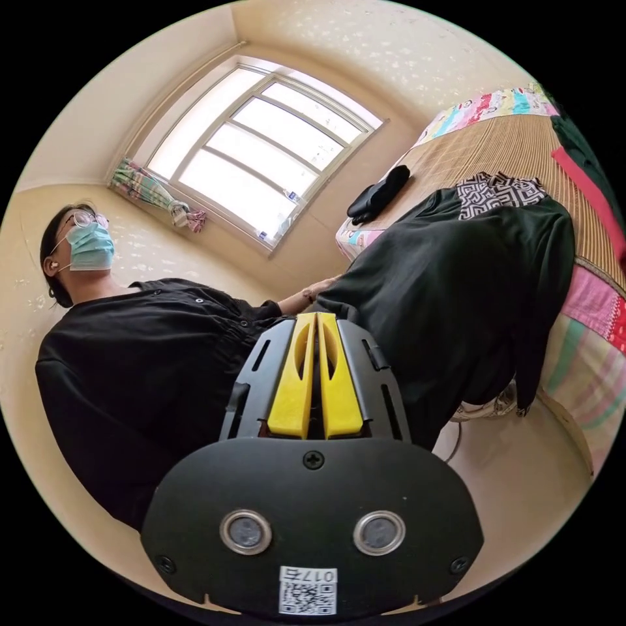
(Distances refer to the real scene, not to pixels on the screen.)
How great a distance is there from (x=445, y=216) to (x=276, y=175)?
1.925 metres

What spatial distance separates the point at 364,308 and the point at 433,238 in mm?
169

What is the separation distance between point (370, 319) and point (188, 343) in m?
0.288

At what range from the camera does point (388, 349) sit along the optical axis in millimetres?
223

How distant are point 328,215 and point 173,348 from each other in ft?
5.799

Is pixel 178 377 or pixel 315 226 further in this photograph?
pixel 315 226

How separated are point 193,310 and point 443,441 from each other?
1062mm

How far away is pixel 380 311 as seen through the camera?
0.270 m

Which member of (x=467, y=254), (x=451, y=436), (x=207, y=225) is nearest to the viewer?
(x=467, y=254)

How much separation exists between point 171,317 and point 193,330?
0.146 ft

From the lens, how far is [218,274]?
1.375 metres

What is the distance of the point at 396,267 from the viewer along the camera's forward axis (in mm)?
304

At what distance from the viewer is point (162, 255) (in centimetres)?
98.6

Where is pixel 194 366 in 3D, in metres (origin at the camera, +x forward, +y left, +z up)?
(0.230, 0.173, -0.068)

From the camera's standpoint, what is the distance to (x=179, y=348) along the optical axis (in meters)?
0.227

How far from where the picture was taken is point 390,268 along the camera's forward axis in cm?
32.1

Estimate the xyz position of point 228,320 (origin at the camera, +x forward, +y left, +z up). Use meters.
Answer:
(0.339, 0.167, -0.002)

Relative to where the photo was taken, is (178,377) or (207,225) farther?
(207,225)

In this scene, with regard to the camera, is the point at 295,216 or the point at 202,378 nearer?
the point at 202,378

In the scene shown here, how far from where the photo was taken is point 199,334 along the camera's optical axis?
265 mm

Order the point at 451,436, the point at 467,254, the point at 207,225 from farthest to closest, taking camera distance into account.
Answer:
the point at 207,225 > the point at 451,436 > the point at 467,254

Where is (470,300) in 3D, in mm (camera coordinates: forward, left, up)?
(177, -197, 24)

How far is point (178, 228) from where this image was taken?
4.618 ft
